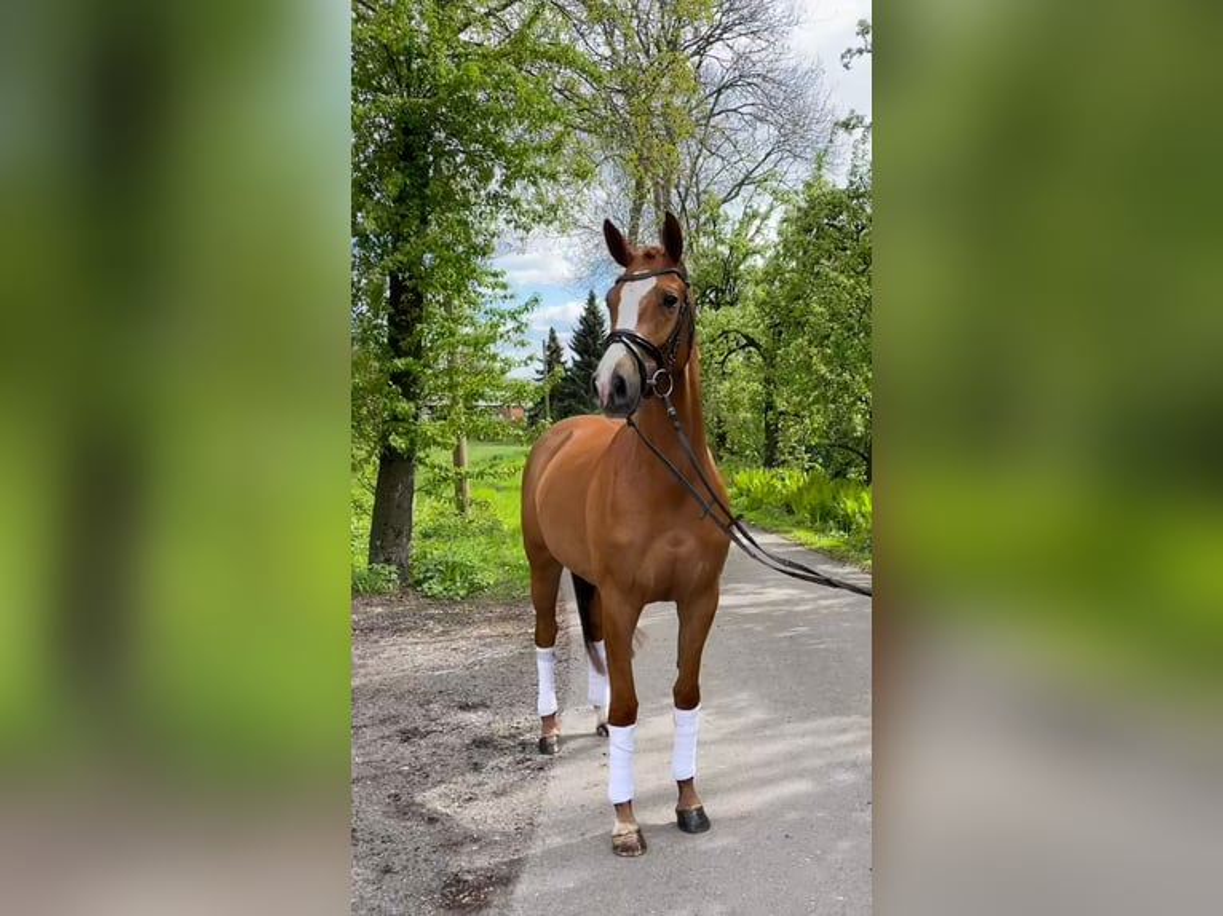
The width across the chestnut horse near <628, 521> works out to 0.69 m.
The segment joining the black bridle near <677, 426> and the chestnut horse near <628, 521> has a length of 0.36 m.
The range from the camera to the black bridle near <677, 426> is 2.74 m.
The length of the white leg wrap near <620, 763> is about 0.26 m.
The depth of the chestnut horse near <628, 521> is 2.80 m.
